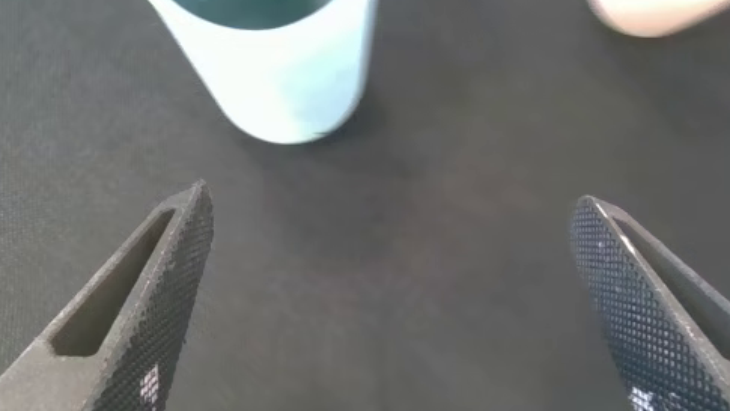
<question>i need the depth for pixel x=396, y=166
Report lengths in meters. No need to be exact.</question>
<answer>about 0.23 meters</answer>
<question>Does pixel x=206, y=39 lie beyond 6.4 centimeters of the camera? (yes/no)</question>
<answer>yes</answer>
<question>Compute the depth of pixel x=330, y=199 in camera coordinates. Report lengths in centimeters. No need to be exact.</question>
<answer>about 22 centimeters</answer>
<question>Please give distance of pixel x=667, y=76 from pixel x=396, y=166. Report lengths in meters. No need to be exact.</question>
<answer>about 0.15 meters</answer>
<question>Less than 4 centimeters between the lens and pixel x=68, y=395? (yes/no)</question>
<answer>no</answer>
